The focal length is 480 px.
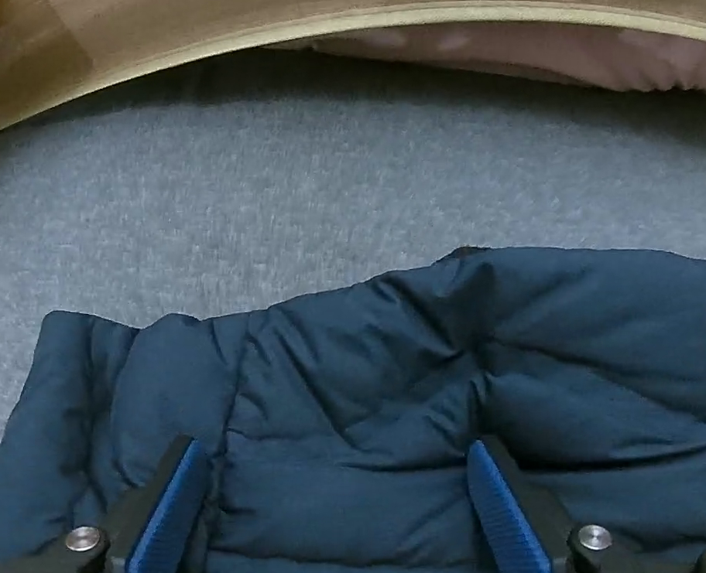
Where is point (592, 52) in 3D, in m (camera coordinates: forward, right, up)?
(0.252, 0.155, 0.153)

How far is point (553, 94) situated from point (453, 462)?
0.317 m

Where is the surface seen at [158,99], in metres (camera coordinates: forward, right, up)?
(0.333, -0.151, 0.150)

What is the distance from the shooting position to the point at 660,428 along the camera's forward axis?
11.2cm

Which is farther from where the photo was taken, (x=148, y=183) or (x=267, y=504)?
(x=148, y=183)

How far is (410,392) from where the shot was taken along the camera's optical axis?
0.134m

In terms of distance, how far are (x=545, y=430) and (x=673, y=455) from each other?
0.043 metres

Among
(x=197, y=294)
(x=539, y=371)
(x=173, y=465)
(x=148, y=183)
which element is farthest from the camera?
(x=148, y=183)

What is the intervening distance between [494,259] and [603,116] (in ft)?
0.917

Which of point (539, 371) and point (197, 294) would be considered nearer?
point (539, 371)

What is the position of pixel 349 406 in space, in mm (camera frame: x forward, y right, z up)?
(132, -1, -34)

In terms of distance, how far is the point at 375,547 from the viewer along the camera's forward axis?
0.109m

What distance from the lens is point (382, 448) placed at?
0.415 feet

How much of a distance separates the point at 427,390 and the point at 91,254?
19.8 cm

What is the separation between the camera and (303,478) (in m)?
0.120

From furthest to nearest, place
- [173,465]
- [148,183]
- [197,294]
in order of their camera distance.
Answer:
[148,183] > [197,294] > [173,465]

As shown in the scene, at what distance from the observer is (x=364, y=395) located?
0.132 m

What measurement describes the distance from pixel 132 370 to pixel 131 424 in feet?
0.064

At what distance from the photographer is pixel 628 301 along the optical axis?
0.393 feet

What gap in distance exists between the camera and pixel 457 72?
34.4 centimetres

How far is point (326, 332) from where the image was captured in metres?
0.137

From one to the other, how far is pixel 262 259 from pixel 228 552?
0.468ft
